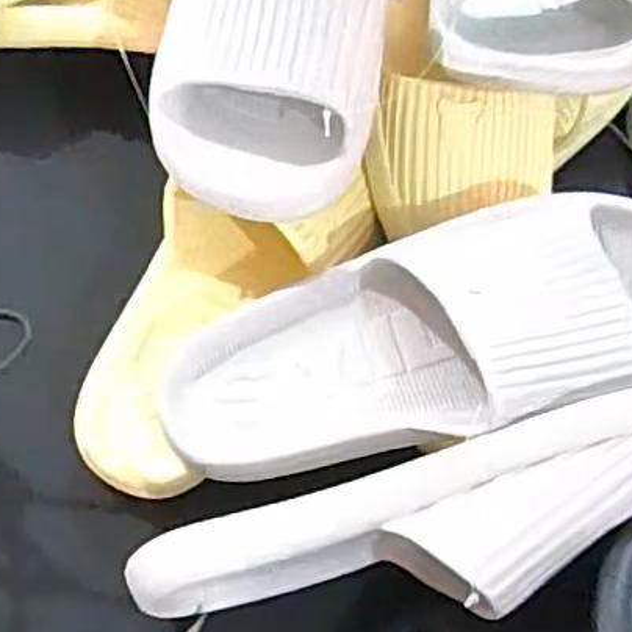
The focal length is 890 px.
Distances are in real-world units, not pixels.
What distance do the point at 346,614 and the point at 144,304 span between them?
192 millimetres

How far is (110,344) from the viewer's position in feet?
1.511

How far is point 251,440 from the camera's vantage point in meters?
0.419

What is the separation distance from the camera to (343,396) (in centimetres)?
42.2

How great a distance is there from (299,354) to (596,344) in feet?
0.446

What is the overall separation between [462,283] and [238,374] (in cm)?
11.9

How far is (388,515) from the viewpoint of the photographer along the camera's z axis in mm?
361

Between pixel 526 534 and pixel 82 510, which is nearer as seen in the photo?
pixel 526 534

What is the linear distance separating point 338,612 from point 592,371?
6.54 inches

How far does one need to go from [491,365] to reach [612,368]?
0.054 meters

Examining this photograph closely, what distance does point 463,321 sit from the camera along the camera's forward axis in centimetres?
38.0

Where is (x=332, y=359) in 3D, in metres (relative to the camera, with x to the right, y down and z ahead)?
(0.008, 0.022, 0.432)

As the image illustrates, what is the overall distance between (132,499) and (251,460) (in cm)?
7.8

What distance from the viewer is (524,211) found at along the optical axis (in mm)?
426

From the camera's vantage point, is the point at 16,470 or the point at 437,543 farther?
the point at 16,470

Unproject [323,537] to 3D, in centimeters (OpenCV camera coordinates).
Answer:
(0.3, 9.4, 36.6)

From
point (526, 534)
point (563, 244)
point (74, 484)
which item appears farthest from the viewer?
point (74, 484)

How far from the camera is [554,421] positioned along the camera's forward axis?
1.195ft

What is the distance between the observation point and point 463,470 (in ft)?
1.186

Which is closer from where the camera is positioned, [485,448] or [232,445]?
[485,448]

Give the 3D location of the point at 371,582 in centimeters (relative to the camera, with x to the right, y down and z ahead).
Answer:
(2.8, 13.2, 42.9)

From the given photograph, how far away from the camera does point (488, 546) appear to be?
1.127 ft

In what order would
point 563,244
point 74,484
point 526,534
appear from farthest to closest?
1. point 74,484
2. point 563,244
3. point 526,534
